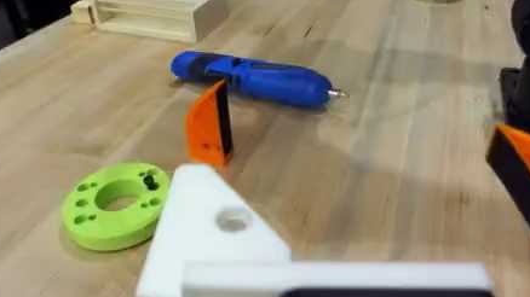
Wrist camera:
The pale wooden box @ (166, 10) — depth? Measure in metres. It's about 0.661 m away.
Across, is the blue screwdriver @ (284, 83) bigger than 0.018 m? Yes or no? Yes.
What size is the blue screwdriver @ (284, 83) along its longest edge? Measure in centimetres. Around 22.0 cm, longest side.
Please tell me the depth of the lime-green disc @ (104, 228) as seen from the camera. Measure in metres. Estimated at 0.339 m.
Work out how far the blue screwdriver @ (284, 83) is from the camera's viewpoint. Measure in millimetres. Approximately 490 mm.
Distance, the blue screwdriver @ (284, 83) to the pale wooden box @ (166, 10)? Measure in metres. My estimate is 0.274 m.
